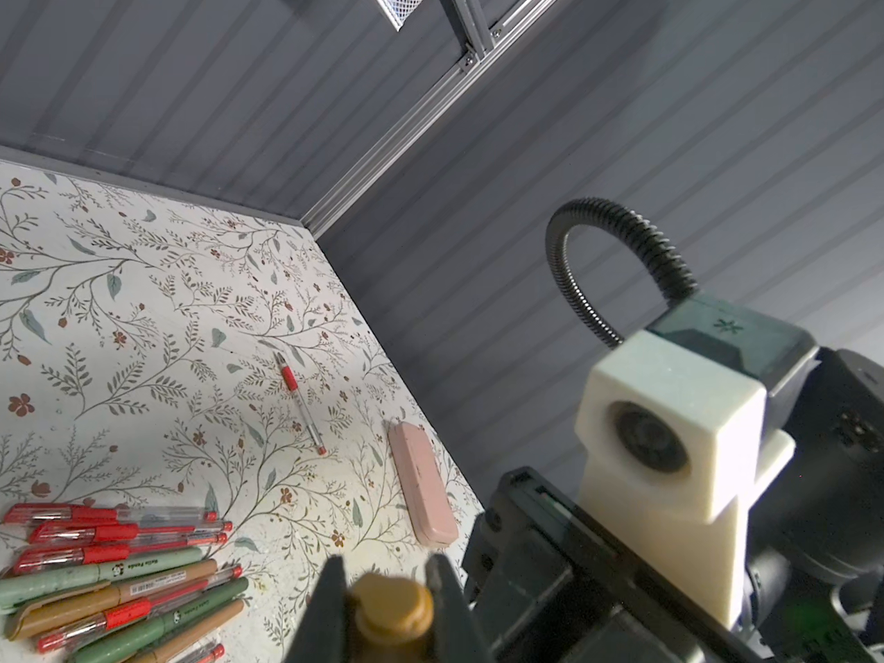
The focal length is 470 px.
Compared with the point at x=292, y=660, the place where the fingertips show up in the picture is higher.
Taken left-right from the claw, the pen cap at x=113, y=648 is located 0.16 m to the left.
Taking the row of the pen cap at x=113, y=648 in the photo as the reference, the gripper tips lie above it.
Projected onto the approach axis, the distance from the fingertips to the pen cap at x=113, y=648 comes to 0.10 m.
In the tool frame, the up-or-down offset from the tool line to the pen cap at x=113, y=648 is 0.21 m down.
